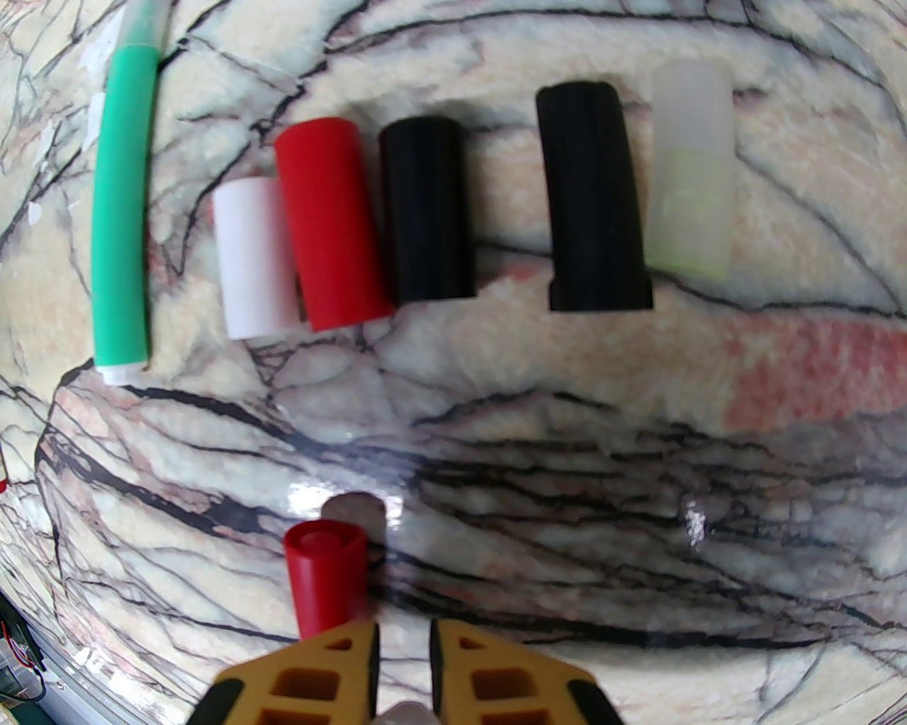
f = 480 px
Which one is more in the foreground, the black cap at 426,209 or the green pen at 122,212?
I'd say the black cap.

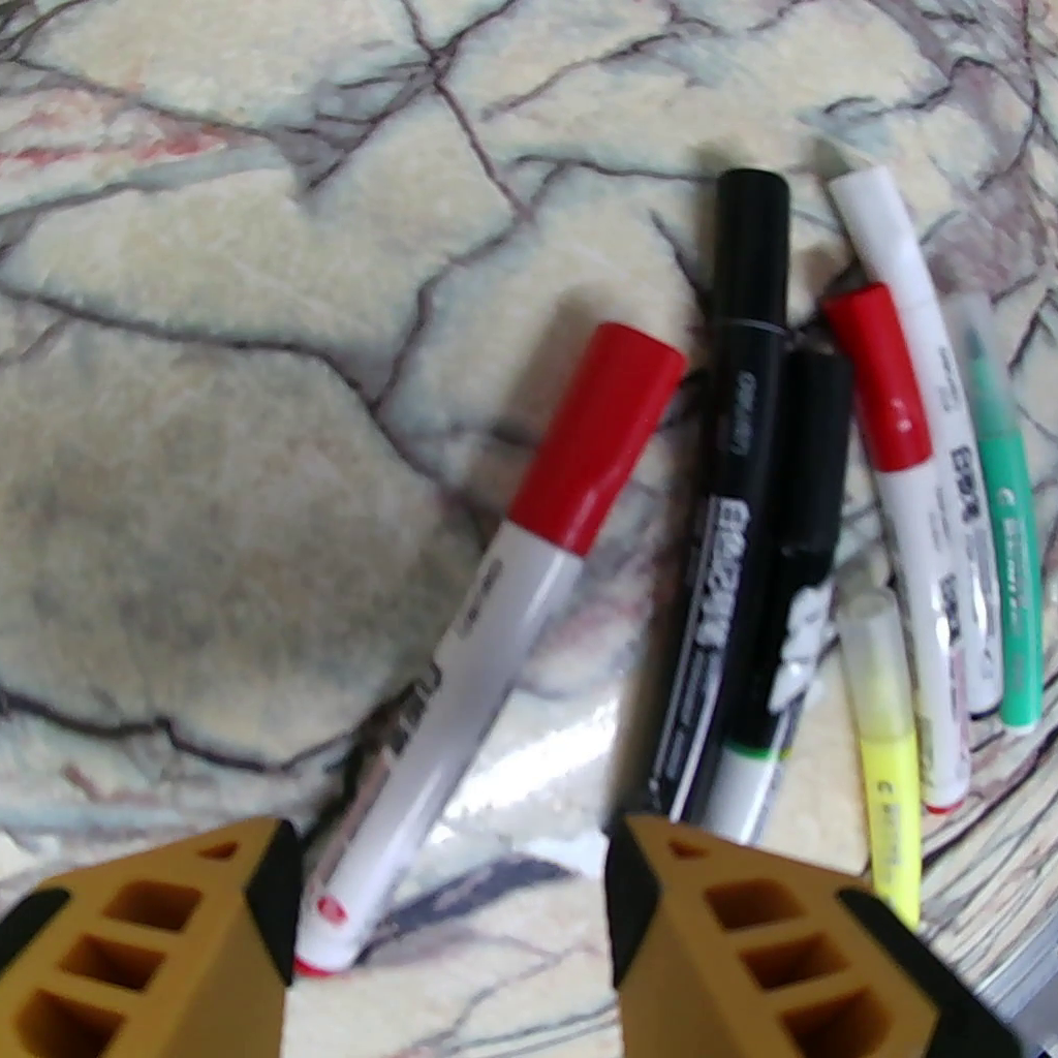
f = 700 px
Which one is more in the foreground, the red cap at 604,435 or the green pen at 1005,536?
I'd say the red cap.

